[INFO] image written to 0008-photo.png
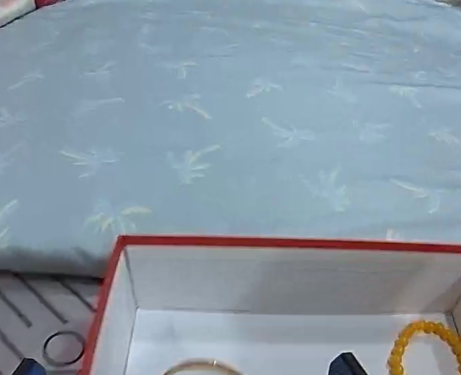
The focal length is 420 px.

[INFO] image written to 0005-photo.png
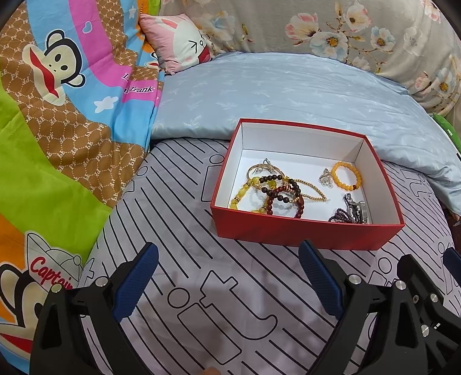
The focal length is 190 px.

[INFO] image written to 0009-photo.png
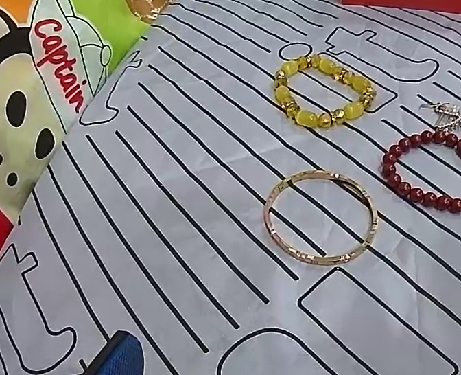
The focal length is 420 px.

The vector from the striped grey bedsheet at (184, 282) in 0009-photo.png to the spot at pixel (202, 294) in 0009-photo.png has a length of 12 millimetres.
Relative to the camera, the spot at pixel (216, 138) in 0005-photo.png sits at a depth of 353 millimetres.
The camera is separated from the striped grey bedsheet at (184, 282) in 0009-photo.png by 210 millimetres.
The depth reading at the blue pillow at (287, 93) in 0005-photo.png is 437 millimetres.
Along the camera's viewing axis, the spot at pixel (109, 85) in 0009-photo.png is 341 millimetres out.
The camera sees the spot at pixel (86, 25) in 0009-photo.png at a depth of 330 millimetres.
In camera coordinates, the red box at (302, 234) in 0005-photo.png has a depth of 179 millimetres.
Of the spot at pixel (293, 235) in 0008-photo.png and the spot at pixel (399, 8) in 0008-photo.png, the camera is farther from the spot at pixel (399, 8) in 0008-photo.png.
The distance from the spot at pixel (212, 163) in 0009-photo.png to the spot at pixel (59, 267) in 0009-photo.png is 112 millimetres.
